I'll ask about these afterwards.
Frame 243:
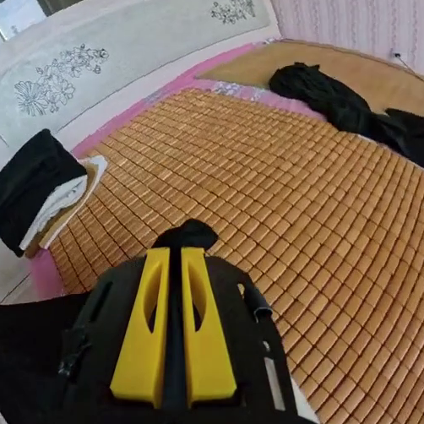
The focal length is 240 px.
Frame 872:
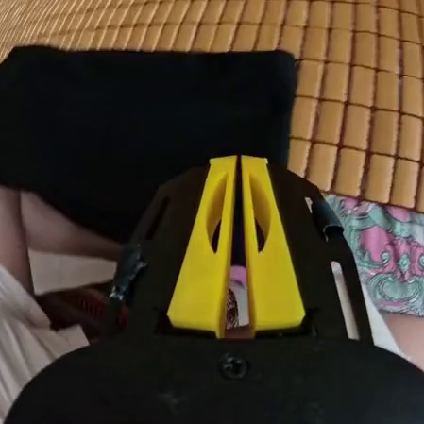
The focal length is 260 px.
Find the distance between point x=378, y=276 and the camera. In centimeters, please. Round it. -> Roughly 21 centimetres.
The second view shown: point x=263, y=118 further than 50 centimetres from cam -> no
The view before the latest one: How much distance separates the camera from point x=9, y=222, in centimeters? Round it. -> I'd say 50 centimetres.
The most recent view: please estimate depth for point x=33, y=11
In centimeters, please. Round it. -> Depth: 39 centimetres.
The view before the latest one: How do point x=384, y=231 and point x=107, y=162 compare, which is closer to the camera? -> Point x=384, y=231 is nearer.
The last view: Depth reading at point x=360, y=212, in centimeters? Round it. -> The depth is 21 centimetres.
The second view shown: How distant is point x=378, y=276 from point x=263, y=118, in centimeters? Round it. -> 18 centimetres
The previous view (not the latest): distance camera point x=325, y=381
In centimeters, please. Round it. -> It's roughly 29 centimetres from the lens.
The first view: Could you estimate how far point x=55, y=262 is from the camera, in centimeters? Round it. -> I'd say 53 centimetres.
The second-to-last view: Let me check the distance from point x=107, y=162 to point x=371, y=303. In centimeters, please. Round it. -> Just about 83 centimetres.
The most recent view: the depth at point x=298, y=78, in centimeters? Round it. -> The depth is 22 centimetres.
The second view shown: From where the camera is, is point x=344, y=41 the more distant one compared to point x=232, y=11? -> no
